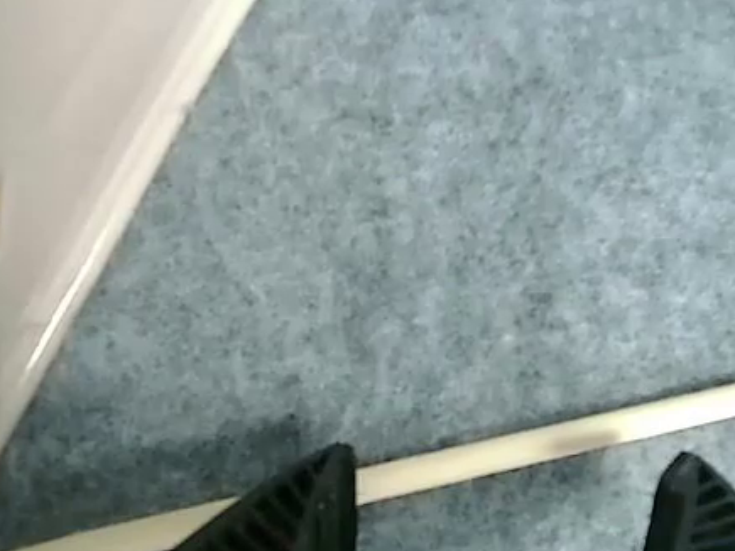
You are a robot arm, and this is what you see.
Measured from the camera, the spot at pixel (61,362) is 12.7 cm away.
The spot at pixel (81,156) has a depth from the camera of 12.4 cm.
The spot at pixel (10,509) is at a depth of 12.2 cm.
